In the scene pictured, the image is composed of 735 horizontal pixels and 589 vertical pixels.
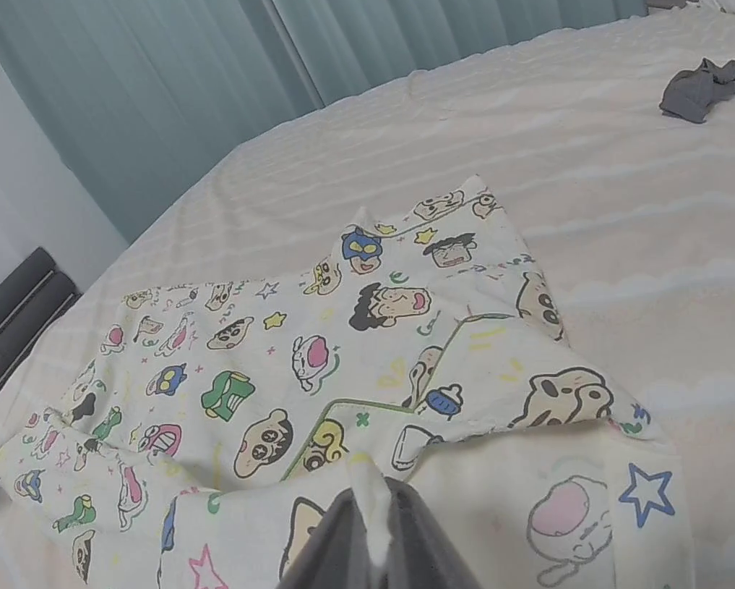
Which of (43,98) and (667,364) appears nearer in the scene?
(667,364)

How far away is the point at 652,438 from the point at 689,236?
0.524 ft

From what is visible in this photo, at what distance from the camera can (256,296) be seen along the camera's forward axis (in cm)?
37.8

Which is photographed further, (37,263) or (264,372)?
(37,263)

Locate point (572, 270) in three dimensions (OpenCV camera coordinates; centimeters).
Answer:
(13.9, -1.6, 23.4)

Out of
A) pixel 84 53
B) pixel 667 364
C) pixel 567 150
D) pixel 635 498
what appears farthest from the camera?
pixel 84 53

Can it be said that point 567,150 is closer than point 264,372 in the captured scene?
No

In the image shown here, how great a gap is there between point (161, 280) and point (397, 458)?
1.771ft

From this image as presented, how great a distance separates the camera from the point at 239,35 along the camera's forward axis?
1.282 m

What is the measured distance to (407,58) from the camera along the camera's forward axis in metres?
1.257

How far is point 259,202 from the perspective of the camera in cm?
65.4

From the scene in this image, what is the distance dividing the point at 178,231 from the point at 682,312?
0.838 meters

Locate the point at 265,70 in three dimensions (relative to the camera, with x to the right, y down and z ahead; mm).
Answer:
(-419, -920, 1372)

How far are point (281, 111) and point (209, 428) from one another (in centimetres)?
153.6

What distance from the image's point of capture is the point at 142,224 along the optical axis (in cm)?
206.8

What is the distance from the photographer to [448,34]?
1171 millimetres

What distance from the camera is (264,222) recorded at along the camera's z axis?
554 millimetres

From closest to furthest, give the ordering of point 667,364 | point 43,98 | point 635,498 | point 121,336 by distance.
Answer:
point 635,498
point 667,364
point 121,336
point 43,98

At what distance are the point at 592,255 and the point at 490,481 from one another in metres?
0.171

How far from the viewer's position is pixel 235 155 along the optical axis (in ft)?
4.044

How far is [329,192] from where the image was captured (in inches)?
21.01

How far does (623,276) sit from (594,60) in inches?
23.19

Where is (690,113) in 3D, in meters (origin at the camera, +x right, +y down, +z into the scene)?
(0.351, -0.196, 0.301)
